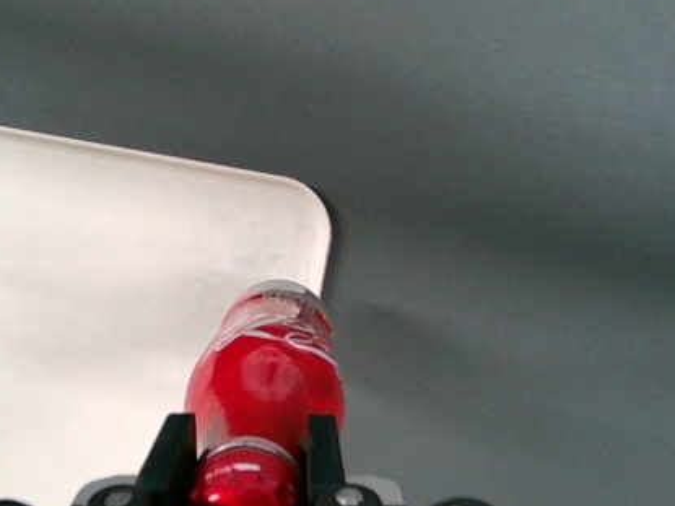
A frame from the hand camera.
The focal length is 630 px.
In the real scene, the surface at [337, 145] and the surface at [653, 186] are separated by 19.3 cm, point to point.
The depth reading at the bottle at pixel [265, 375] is 17.2 cm.
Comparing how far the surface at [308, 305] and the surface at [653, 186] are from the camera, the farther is the surface at [653, 186].
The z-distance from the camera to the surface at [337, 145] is 39.3 cm.
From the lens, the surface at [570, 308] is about 40.1 cm away.
